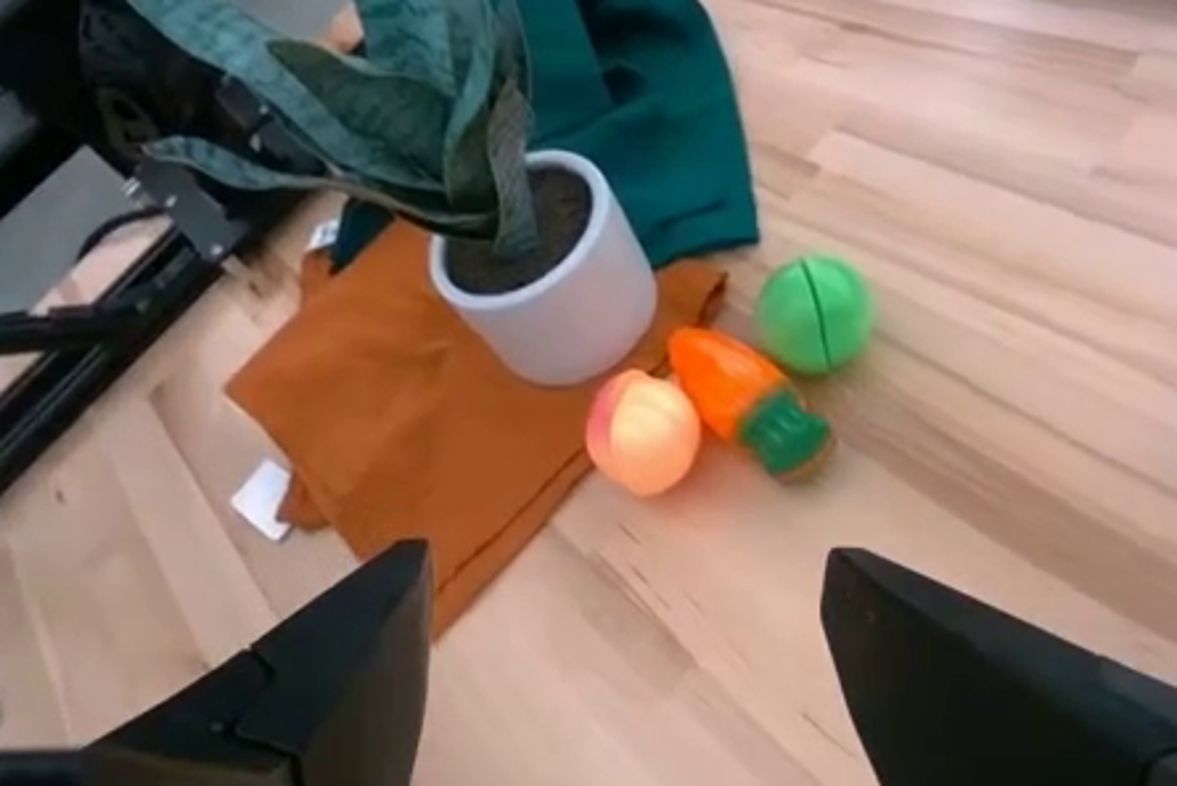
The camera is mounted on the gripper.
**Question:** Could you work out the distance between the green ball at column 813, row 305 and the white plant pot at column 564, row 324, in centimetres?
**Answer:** 11.3cm

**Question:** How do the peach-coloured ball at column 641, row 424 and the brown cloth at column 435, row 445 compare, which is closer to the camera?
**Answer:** the peach-coloured ball

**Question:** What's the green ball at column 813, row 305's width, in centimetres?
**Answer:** 4.7cm

